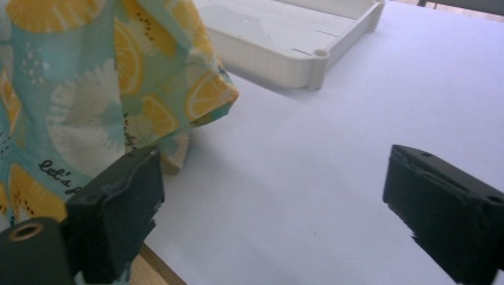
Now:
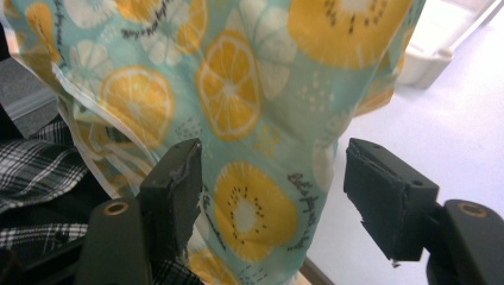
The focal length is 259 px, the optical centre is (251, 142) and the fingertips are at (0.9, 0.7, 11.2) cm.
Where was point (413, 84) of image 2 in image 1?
[305, 87]
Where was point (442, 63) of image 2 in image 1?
[321, 62]
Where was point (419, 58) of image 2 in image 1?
[297, 59]
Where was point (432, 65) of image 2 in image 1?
[312, 65]
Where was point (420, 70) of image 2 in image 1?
[305, 71]
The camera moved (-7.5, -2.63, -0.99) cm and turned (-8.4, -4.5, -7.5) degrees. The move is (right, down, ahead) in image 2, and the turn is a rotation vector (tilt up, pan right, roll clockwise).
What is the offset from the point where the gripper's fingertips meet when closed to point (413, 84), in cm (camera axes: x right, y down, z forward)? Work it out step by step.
Same point in image 1: (305, 87)
Lens distortion: small
With the camera's turn undone = (305, 87) rotated by (8.4, 4.5, 7.5) degrees = (339, 54)
Parallax in x = 339 − 413 = -74 px
Pixels from centre = 339 − 251 = 88 px
Depth = (focal length × move right − pixels from centre × move ahead) / parallax = (259 × (-7.5) − 88 × (-0.99)) / (-74) = (-1942.5 − (-87.12)) / (-74) = -1855.38 / (-74) = 25.1 cm
Right of the camera = (x − centre x) × depth / focal length = (413 − 251) × 25.1 / 259 = 15.7 cm
Down from the camera = (y − centre y) × depth / focal length = (84 − 142) × 25.1 / 259 = -5.6 cm
Offset = (right, down, depth) − fingertips = (15.7, -5.6, 25.1) − (0.9, 0.7, 11.2) = (14.8, -6.3, 13.9) cm
Would the fingertips close on that exact spot? no
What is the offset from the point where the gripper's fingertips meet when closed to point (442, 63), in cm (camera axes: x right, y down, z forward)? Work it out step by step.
Same point in image 1: (321, 62)
Lens distortion: small
With the camera's turn undone = (321, 62) rotated by (8.4, 4.5, 7.5) degrees = (361, 28)
Parallax in x = 361 − 442 = -81 px
Pixels from centre = 361 − 251 = 110 px
Depth = (focal length × move right − pixels from centre × move ahead) / parallax = (259 × (-7.5) − 110 × (-0.99)) / (-81) = (-1942.5 − (-108.9)) / (-81) = -1833.6 / (-81) = 22.6 cm
Right of the camera ≈ 16.9 cm
Down from the camera ≈ -6.9 cm
Offset = (right, down, depth) − fingertips = (16.9, -6.9, 22.6) − (0.9, 0.7, 11.2) = (16.0, -7.6, 11.4) cm
Would the fingertips close on that exact spot? no
